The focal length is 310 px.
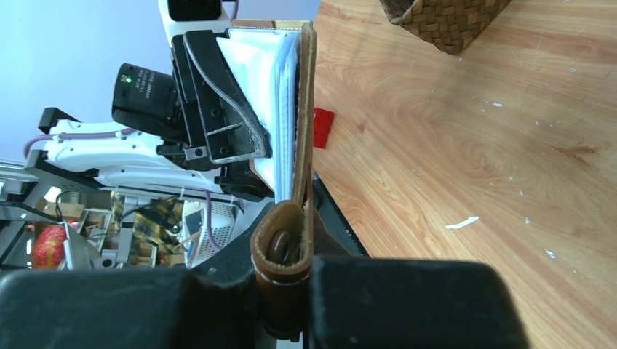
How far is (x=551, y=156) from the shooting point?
22.0 cm

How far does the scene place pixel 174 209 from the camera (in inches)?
53.67

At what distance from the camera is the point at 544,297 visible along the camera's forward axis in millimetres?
210

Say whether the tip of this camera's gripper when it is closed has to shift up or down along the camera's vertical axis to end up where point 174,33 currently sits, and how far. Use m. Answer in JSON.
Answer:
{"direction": "up", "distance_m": 0.128}

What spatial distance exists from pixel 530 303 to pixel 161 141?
0.397m

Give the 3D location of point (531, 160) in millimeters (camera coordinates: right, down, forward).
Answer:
(170, -9, 232)

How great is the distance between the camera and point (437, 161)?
311 millimetres

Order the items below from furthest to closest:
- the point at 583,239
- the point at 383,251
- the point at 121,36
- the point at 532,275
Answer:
the point at 121,36 → the point at 383,251 → the point at 532,275 → the point at 583,239

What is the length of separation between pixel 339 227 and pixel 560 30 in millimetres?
320

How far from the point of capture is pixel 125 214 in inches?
32.66

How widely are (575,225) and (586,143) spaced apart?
55 millimetres

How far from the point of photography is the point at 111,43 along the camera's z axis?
64.7 cm

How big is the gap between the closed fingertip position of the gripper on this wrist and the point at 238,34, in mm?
104

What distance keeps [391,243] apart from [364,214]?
0.063 meters

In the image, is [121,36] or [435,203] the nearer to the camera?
[435,203]

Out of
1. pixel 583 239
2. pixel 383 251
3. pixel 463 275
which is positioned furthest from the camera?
pixel 383 251

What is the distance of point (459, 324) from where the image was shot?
3.1 cm

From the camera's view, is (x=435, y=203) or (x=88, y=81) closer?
(x=435, y=203)

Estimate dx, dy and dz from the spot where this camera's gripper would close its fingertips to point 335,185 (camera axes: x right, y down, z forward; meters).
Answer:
(0.051, 0.001, 0.332)

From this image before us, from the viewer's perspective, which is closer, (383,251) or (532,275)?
(532,275)

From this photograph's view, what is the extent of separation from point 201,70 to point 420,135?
9.20 inches

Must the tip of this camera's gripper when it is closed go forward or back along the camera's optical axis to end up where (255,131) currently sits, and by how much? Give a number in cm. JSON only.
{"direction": "forward", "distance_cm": 3.5}

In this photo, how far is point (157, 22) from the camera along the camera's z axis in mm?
650

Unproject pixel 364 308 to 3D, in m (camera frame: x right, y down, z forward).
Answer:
(0.006, 0.014, 0.032)

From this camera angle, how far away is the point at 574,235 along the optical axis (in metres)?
0.201

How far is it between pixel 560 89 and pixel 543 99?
12 millimetres

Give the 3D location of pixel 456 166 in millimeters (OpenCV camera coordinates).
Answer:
(141, -6, 290)
